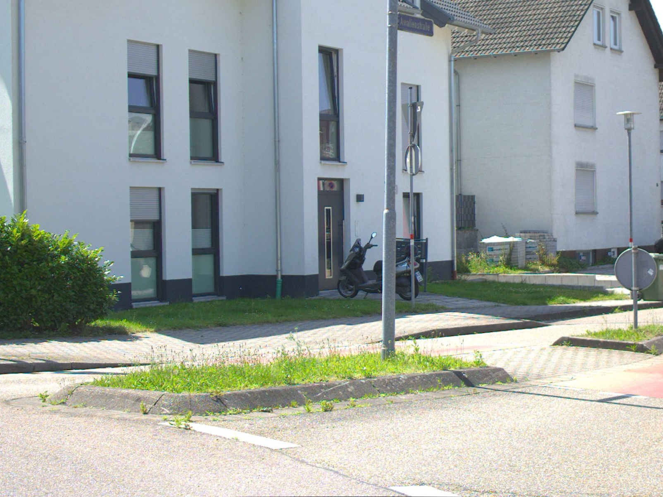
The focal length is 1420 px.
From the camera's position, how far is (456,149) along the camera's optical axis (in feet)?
125

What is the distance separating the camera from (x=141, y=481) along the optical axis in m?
8.28

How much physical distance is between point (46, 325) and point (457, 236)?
19.1m

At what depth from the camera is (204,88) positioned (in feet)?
101

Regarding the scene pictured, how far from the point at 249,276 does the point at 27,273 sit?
33.4ft

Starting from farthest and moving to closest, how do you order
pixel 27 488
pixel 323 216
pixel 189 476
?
pixel 323 216 → pixel 189 476 → pixel 27 488

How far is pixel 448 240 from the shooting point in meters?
37.7

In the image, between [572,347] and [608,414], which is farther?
[572,347]

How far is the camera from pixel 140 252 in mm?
27058

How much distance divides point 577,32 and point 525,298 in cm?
1632

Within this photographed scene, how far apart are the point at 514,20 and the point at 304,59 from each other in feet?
60.6

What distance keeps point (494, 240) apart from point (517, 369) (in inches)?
1043

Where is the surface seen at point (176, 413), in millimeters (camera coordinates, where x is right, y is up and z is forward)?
(-1235, -1305, 11322)

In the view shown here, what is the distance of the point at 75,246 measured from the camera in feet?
68.7

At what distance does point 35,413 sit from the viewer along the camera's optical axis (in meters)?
11.3

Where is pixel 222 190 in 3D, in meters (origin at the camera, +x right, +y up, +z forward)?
(-2.26, 1.20, 29.40)

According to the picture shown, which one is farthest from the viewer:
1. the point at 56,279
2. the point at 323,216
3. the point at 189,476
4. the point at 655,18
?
the point at 655,18

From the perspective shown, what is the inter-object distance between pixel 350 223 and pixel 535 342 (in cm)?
1094

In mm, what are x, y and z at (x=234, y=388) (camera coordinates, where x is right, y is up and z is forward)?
(-815, -1170, 11954)

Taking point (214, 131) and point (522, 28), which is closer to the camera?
point (214, 131)

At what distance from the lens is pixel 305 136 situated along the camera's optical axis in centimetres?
2957

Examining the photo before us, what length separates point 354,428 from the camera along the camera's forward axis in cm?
1085

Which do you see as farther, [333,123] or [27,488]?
[333,123]
